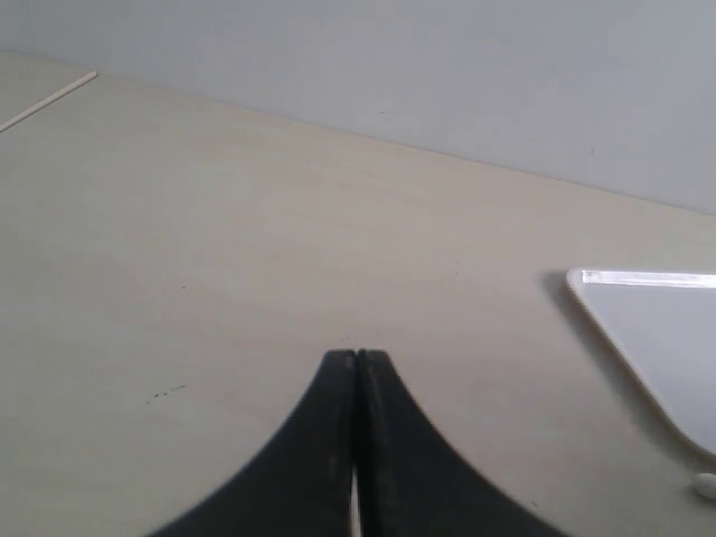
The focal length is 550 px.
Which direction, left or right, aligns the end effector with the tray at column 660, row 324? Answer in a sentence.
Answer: To grasp the tray at column 660, row 324, the jaws have to slide right.
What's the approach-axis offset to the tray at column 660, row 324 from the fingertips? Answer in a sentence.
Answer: Measured along the approach axis, the fingertips are short of the tray at column 660, row 324 by 30.5 centimeters.
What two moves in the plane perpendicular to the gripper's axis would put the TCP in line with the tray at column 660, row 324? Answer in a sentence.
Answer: It's 25.0 centimeters right and 15.2 centimeters down in the gripper's frame.
